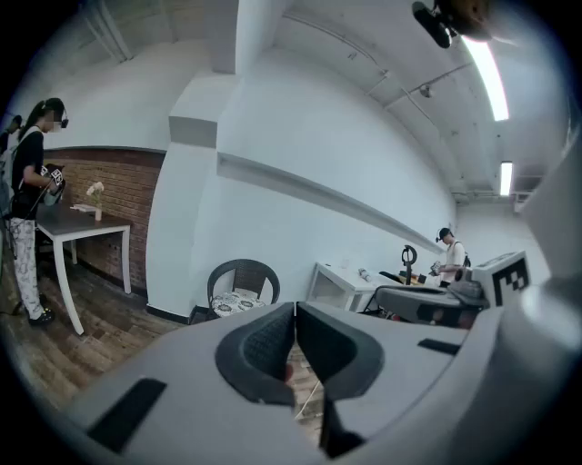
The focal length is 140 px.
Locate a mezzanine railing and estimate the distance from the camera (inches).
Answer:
Mezzanine railing not visible
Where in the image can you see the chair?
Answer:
x=244, y=273
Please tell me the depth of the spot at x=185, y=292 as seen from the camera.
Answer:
Roughly 34.5 inches
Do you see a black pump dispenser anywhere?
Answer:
No
